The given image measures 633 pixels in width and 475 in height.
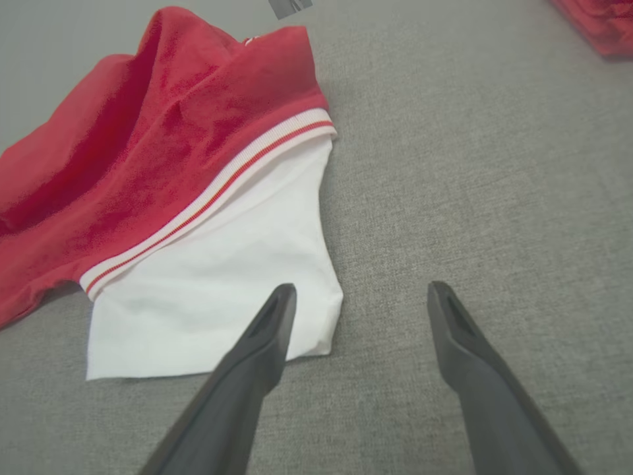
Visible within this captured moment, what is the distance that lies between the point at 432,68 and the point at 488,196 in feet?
0.34

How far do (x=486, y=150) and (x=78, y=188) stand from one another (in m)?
0.28

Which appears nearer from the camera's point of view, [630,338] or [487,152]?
[630,338]

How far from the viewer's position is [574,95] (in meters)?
0.14

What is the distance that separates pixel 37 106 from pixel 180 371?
0.94 metres

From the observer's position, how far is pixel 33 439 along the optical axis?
18.1 centimetres

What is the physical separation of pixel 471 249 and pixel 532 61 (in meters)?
0.12

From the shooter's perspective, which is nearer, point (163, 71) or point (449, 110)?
point (449, 110)

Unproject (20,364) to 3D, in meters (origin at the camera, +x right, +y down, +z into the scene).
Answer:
(-0.188, 0.081, 0.217)

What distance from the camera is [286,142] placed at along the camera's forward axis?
178 mm

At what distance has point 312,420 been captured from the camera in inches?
4.77

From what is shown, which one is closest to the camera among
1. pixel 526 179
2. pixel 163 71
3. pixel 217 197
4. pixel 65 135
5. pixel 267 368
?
pixel 267 368

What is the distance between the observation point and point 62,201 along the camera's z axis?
0.27m

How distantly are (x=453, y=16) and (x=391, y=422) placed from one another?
0.832 ft

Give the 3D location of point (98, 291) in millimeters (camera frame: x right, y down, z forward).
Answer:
(-117, 29, 187)

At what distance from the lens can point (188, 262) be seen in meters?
0.17

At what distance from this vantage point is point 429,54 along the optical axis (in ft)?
0.67

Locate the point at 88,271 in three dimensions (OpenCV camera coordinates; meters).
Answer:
(-0.125, 0.019, 0.193)

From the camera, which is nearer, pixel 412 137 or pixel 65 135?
pixel 412 137

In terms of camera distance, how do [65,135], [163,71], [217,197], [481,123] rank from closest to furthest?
[481,123]
[217,197]
[163,71]
[65,135]

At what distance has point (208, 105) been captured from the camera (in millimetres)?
181

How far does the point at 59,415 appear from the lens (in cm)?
18.1

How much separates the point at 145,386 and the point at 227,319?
0.06 meters
